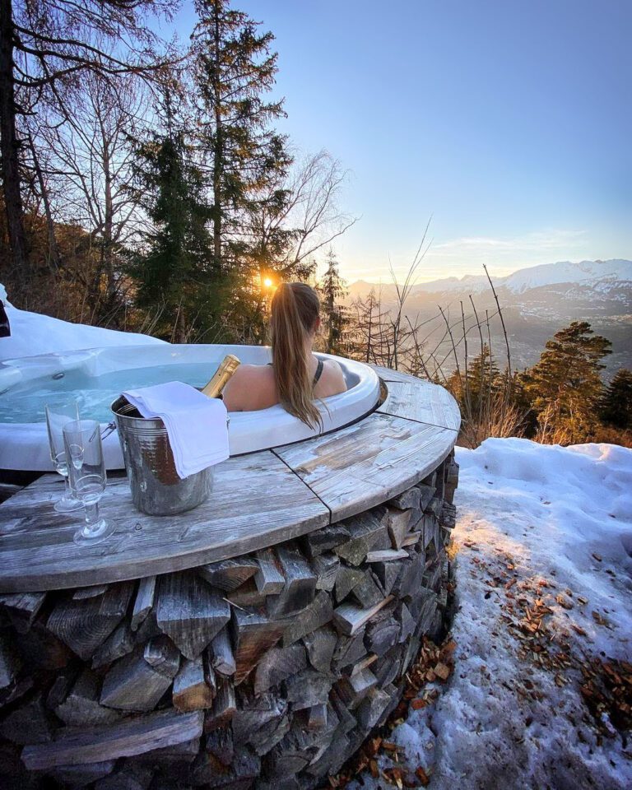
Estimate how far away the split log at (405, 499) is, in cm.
108.6
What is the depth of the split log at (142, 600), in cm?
71.8
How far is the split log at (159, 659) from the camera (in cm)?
73.1
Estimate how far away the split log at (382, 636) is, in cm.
106.6
